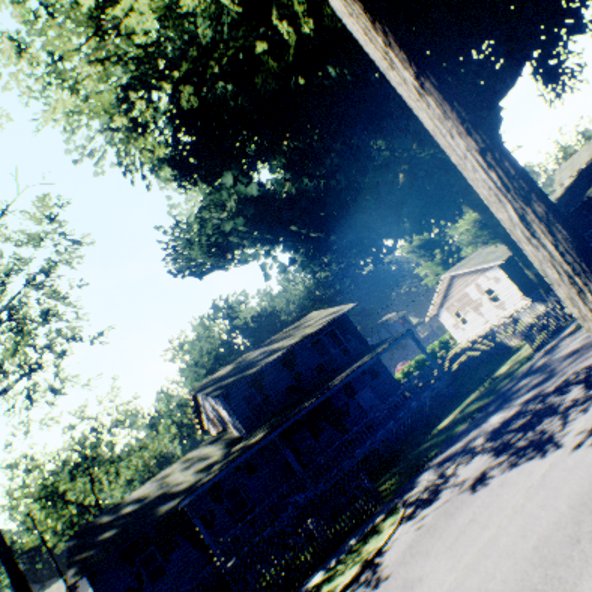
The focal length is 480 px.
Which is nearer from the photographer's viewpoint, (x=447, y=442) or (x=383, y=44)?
(x=383, y=44)

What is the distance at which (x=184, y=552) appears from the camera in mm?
25661

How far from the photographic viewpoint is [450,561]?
1004 centimetres

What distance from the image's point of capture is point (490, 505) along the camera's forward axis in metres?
11.0

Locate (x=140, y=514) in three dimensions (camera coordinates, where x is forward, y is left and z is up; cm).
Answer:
(2656, 819, -1153)

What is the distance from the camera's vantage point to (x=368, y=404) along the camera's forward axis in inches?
1235

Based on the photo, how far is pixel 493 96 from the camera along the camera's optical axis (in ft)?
86.6

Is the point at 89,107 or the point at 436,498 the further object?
the point at 436,498

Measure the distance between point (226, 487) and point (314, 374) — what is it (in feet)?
27.7

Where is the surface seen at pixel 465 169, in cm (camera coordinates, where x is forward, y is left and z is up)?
(638, -231, 174)

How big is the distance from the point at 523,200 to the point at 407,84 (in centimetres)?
230

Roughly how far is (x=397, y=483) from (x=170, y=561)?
13.7 m

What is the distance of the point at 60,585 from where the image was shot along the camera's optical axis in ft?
221

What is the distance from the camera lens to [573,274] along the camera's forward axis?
573cm

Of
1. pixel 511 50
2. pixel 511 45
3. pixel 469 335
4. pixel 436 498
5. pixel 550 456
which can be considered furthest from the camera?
pixel 469 335

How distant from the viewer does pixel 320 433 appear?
97.7ft

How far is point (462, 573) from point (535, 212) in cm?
717

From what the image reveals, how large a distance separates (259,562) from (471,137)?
69.6 ft

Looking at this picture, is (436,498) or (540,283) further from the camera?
(540,283)

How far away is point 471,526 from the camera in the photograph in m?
10.8

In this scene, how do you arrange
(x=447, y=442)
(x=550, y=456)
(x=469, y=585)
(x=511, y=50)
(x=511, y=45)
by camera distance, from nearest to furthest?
(x=469, y=585) → (x=550, y=456) → (x=447, y=442) → (x=511, y=45) → (x=511, y=50)

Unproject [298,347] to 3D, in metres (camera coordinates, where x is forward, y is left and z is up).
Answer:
(31.71, -0.22, -3.31)

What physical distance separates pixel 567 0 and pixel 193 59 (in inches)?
1037
